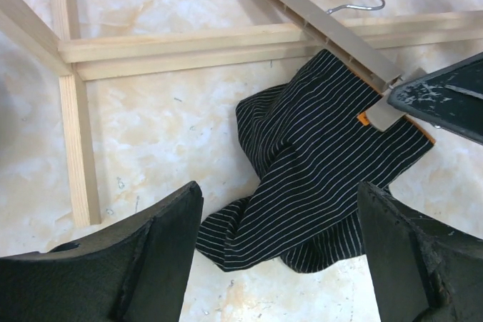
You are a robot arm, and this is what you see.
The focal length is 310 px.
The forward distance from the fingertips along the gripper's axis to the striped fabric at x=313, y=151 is 6.9 centimetres.
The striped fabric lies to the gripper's right.
